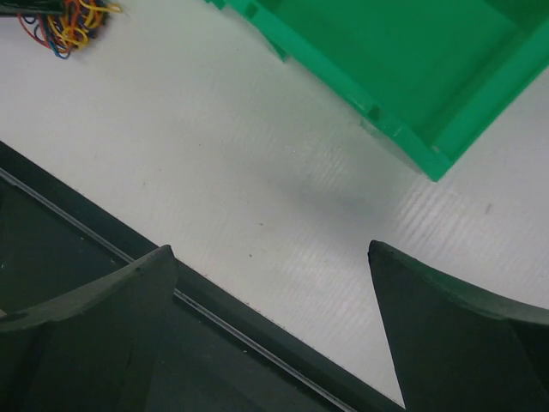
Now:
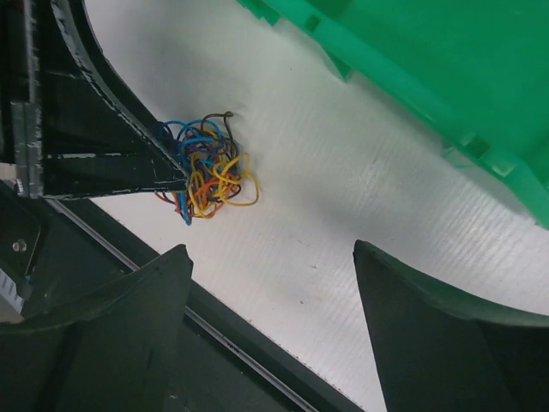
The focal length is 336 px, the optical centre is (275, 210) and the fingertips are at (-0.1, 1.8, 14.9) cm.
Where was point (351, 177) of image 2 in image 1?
[289, 144]
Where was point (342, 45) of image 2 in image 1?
[276, 31]
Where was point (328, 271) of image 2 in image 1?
[273, 228]
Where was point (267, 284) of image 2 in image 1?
[219, 242]
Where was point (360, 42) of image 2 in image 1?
[288, 29]
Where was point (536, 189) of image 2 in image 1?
[424, 151]
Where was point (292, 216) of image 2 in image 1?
[239, 181]
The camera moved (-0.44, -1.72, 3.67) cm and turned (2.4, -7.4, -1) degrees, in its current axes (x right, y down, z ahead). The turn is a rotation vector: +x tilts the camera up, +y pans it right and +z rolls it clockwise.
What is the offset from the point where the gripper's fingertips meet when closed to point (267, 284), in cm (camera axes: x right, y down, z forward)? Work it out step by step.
Match in image 1: (219, 242)
Lens distortion: small
Corrected for the turn = (219, 242) rotated by (-2.4, 7.4, 1) degrees = (262, 255)
Parallax in y = 255 - 284 = -29 px
Pixels from centre = 255 - 210 = 45 px
Depth = (focal length * move down - pixels from centre * move ahead) / parallax = (336 * (-1.72) - 45 * 3.67) / (-29) = (-577.92 - 165.15) / (-29) = -743.07 / (-29) = 25.6 cm
Right of the camera = (x - centre x) * depth / focal length = (267 - 275) * 25.6 / 336 = -0.6 cm
Down from the camera = (y - centre y) * depth / focal length = (284 - 210) * 25.6 / 336 = 5.6 cm
Offset = (right, down, depth) - fingertips = (-0.6, 5.6, 25.6) - (-0.1, 1.8, 14.9) = (-0.5, 3.8, 10.7) cm
Would closing now pinch that exact spot? no
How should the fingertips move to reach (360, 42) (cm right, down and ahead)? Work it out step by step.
Match in image 1: (288, 29)
Lens distortion: small
Corrected for the turn = (288, 29) rotated by (-2.4, 7.4, 1) degrees = (334, 45)
Parallax in x = 334 - 360 = -26 px
Pixels from centre = 334 - 275 = 59 px
Depth = (focal length * move right - pixels from centre * move ahead) / parallax = (336 * (-0.44) - 59 * 3.67) / (-26) = (-147.84 - 216.53) / (-26) = -364.37 / (-26) = 14.0 cm
Right of the camera = (x - centre x) * depth / focal length = (360 - 275) * 14.0 / 336 = 3.5 cm
Down from the camera = (y - centre y) * depth / focal length = (42 - 210) * 14.0 / 336 = -7.0 cm
Offset = (right, down, depth) - fingertips = (3.5, -7.0, 14.0) - (-0.1, 1.8, 14.9) = (3.6, -8.8, -0.9) cm
Would closing now pinch that exact spot? no
